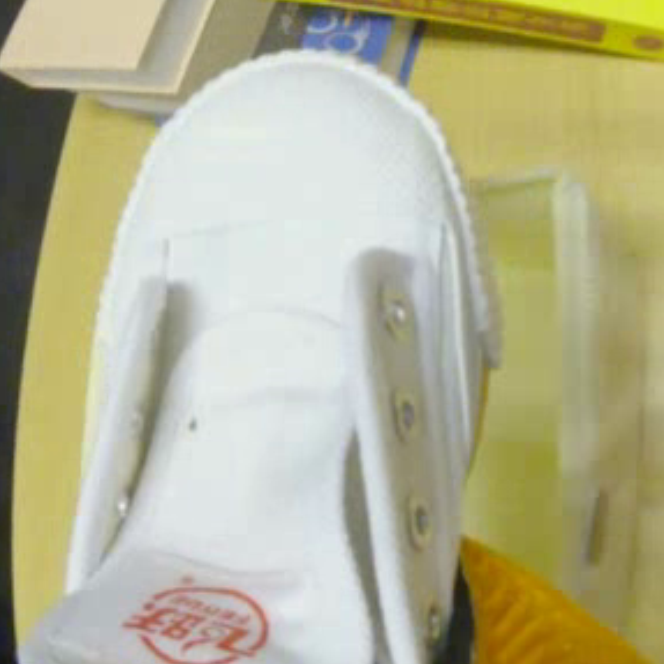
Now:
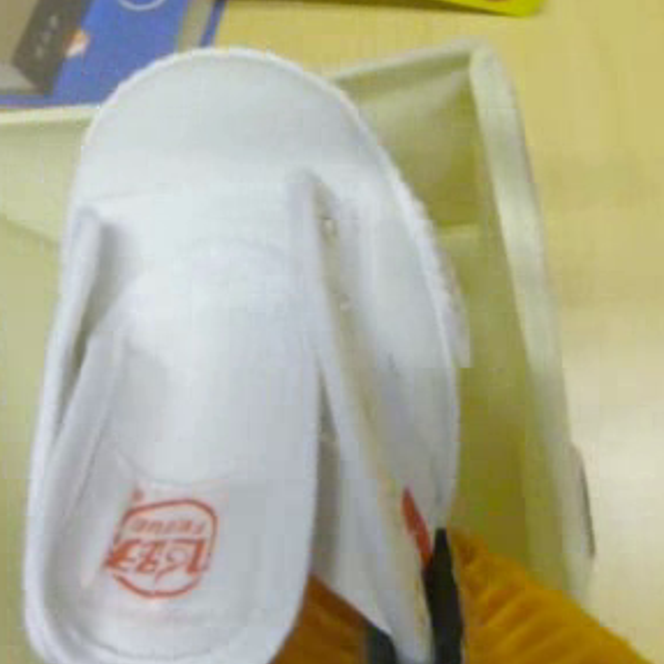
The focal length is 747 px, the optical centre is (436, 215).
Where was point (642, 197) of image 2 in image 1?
out of view
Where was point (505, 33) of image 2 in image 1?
[660, 81]
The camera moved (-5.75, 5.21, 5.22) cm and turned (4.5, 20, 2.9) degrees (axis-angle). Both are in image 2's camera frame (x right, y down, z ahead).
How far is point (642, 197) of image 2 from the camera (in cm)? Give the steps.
Same point in image 1: out of view, so can't triangulate
Depth ≈ 34.1 cm
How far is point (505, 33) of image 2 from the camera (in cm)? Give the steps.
Same point in image 1: (660, 81)
Lens distortion: too large to triangulate
Depth ≈ 38.4 cm
